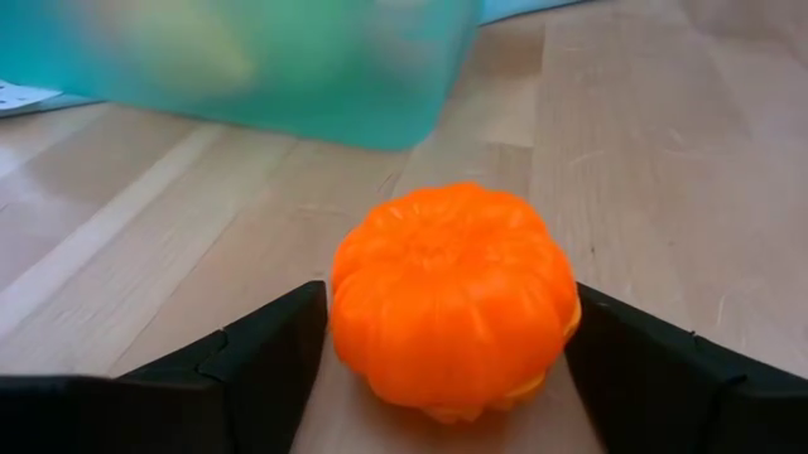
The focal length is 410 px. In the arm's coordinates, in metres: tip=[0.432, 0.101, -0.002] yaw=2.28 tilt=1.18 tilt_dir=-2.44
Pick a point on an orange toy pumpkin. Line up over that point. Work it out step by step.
Orange toy pumpkin: at (448, 295)
Where the gripper would land: (445, 302)
Offset right in the image ≈ -0.004 m
Offset up in the image ≈ -0.026 m
Image right, in the arm's axes = (cos(yaw), sin(yaw)) = (cos(2.28), sin(2.28)) = (-0.651, 0.759)
Image up, in the arm's axes = (-sin(yaw), cos(yaw)) = (-0.759, -0.651)
Move = offset right × image right + offset up × image up = -0.004 × (-0.651, 0.759) + (-0.026) × (-0.759, -0.651) = (0.022, 0.014) m
Target = tip + move = (0.432, 0.101) + (0.022, 0.014) = (0.454, 0.115) m
Distance to move = √(0.022² + 0.014²) = 0.026 m
Lined up before moving (within 0.02 m)? 0.026 ≥ 0.02, so no
